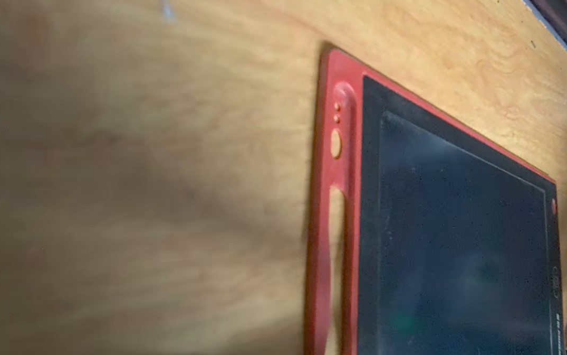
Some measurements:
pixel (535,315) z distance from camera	18.2 cm
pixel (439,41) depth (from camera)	16.1 cm
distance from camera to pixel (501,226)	17.0 cm
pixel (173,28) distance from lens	9.3 cm
